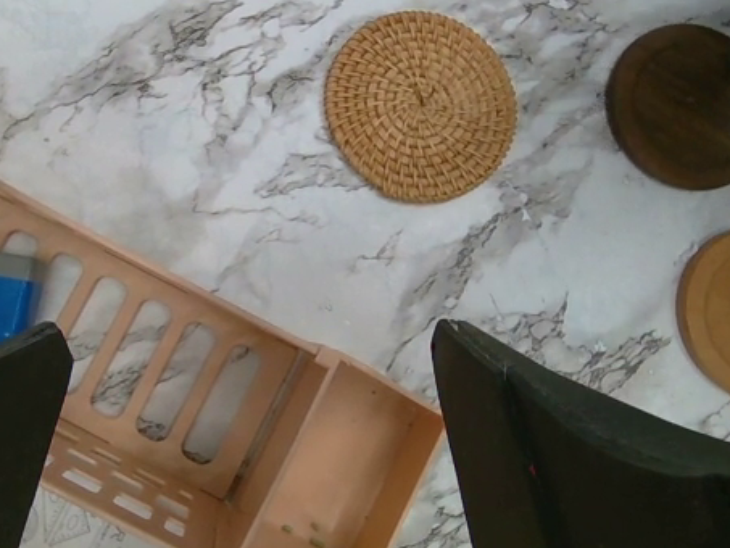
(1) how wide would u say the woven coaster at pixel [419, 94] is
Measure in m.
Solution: ~0.098 meters
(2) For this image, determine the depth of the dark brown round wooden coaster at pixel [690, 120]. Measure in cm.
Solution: ~32.9 centimeters
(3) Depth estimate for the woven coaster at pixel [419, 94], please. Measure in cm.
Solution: ~31.8 centimeters
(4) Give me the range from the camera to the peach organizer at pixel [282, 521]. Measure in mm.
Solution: ~294 millimeters
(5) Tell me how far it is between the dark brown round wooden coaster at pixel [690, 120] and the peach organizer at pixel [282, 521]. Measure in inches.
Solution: ~11.5 inches
